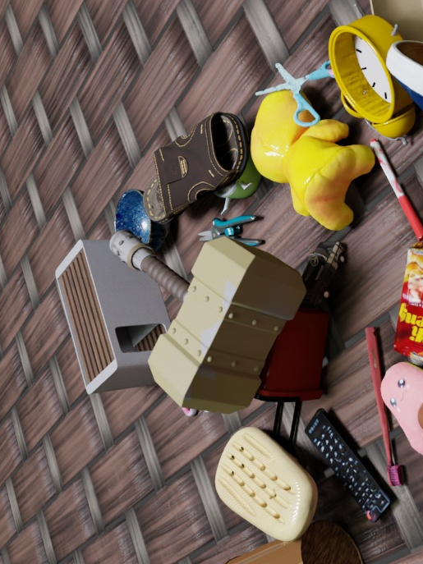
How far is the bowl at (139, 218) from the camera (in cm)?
122.6
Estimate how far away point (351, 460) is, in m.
0.928
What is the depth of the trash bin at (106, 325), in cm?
125.2
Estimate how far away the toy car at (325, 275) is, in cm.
93.8
